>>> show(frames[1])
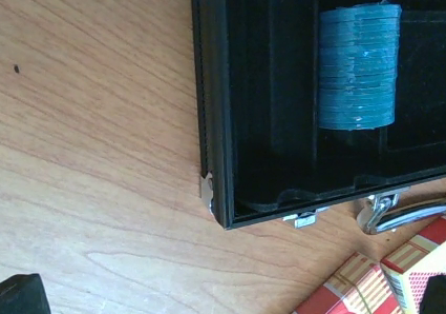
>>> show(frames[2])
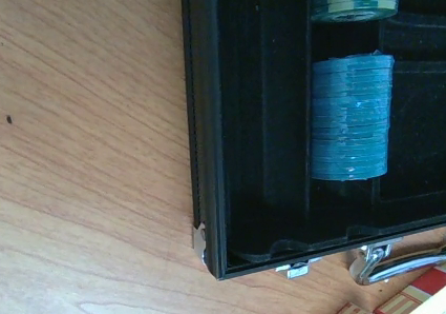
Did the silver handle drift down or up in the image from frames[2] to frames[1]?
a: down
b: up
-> b
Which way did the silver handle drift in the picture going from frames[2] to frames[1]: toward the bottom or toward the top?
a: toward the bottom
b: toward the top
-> b
